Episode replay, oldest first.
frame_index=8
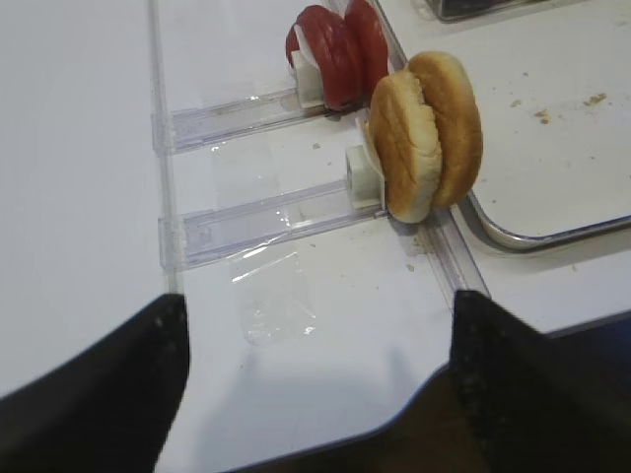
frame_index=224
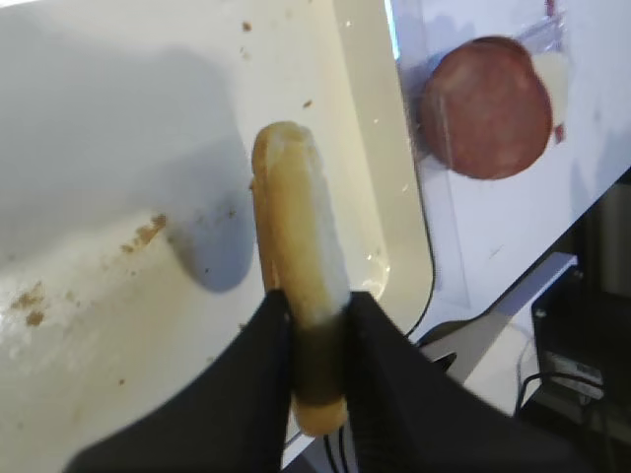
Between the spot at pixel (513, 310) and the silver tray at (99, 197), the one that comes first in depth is the silver tray at (99, 197).
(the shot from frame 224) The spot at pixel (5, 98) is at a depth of 15 cm.
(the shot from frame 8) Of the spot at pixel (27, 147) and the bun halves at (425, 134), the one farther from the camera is the spot at pixel (27, 147).
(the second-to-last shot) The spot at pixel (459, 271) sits 30 cm from the camera.
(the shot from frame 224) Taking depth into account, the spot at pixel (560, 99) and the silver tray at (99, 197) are 21 cm apart.
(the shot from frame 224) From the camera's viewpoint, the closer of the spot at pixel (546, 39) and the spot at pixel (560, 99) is the spot at pixel (560, 99).
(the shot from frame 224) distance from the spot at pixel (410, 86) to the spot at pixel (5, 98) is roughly 17 cm
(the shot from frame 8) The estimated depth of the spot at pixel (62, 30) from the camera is 47 cm.
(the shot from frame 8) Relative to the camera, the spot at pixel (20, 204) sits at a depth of 36 cm.
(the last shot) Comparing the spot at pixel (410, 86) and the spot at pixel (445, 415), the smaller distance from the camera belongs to the spot at pixel (445, 415).
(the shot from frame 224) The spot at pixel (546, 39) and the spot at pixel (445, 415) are 34 cm apart.
